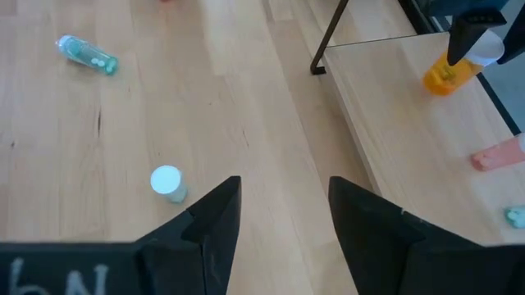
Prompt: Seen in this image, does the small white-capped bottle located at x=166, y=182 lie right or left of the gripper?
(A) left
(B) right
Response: A

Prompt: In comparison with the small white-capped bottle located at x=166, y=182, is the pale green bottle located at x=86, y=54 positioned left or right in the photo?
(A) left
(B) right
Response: A

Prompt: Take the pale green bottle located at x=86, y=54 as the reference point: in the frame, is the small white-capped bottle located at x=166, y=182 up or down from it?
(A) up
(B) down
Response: B

